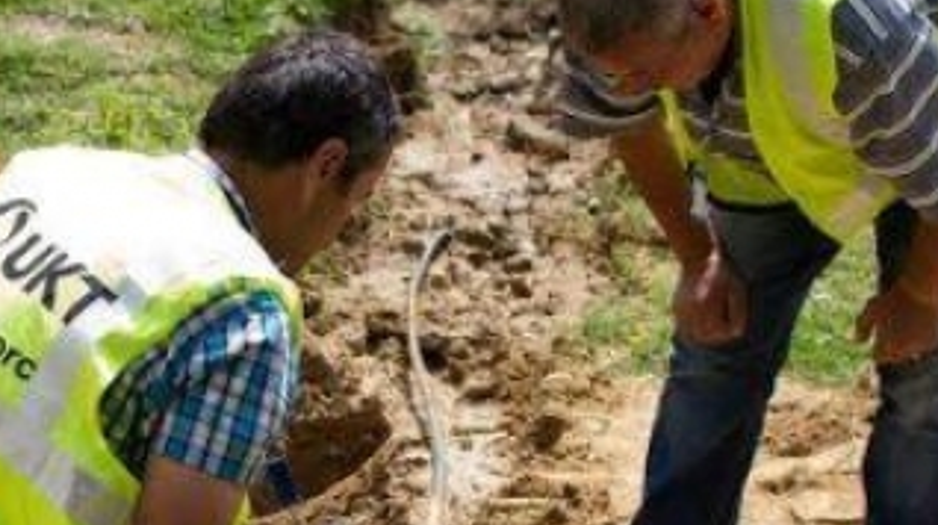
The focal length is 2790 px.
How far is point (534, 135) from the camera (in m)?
8.531
